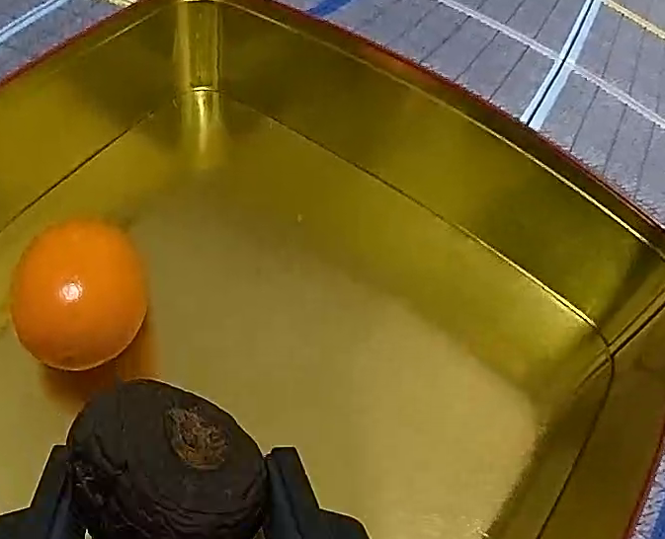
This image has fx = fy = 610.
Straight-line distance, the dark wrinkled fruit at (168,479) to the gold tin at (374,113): 12.5 cm.
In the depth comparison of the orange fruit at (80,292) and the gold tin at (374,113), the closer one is the orange fruit.
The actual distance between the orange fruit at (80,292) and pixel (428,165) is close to 10.8 cm.
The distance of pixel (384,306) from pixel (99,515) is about 10.1 cm.
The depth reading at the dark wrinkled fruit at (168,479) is 9.5 cm.
